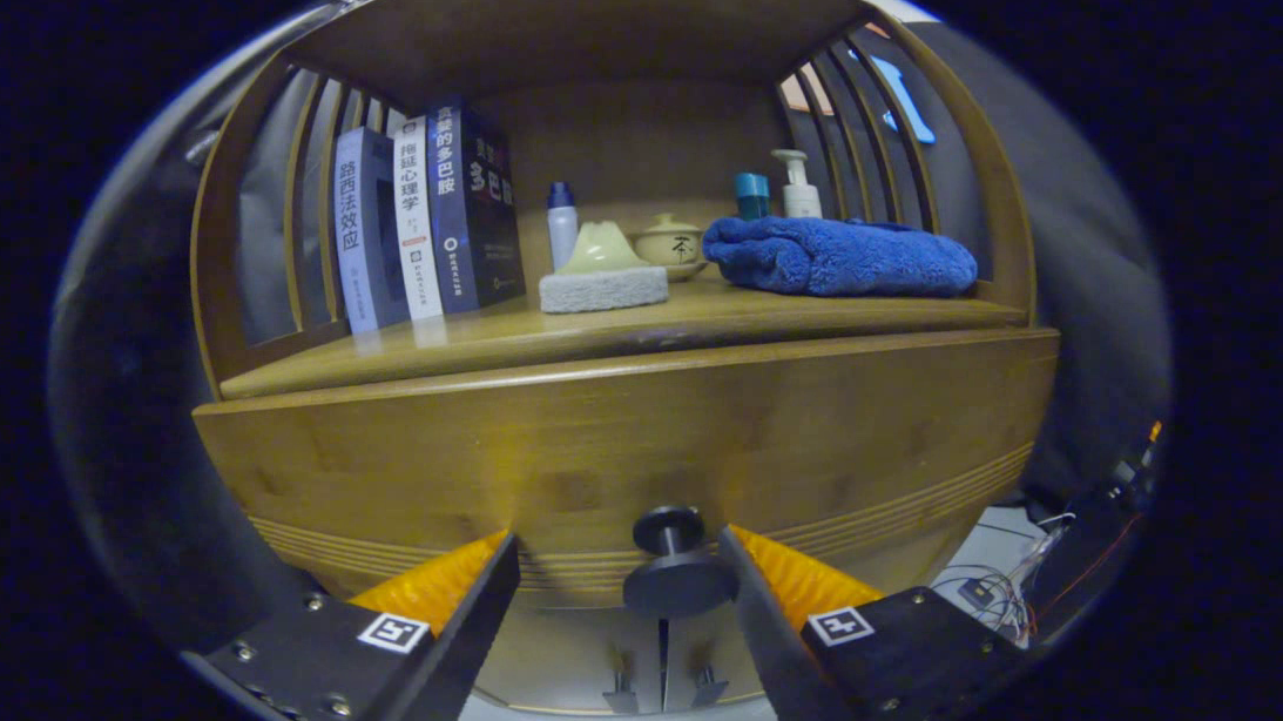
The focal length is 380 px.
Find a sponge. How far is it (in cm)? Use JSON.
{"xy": [572, 291], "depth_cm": 19.0}
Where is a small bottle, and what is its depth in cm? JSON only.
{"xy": [561, 203], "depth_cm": 34.9}
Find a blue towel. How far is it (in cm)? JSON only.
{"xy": [812, 256], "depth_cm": 17.9}
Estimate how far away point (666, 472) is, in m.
0.132
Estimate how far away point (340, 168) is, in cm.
22.9
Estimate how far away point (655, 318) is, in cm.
14.8
